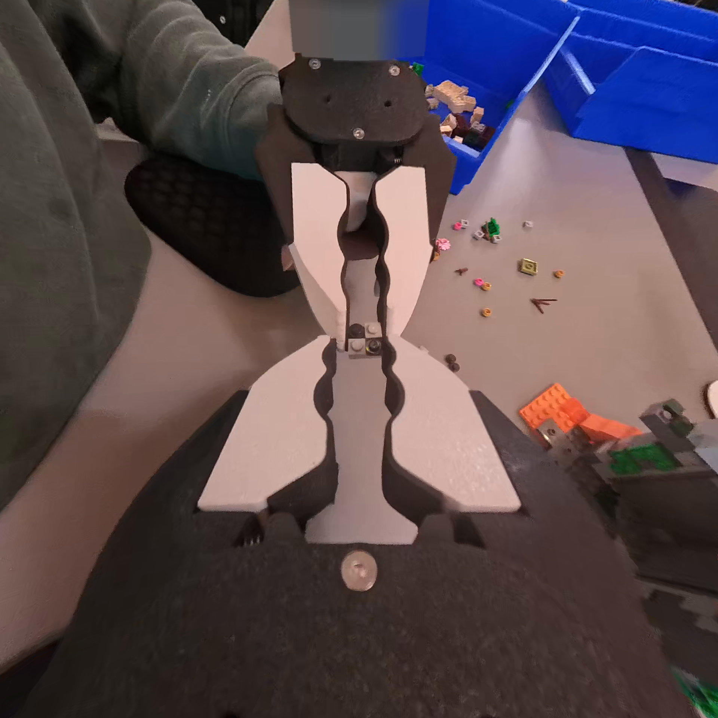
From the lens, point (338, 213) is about 5.7 in away.
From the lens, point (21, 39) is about 6.2 in away.
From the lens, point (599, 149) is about 17.2 in away.
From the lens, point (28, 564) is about 6.1 in away.
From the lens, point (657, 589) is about 6.7 in away.
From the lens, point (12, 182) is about 5.8 in away.
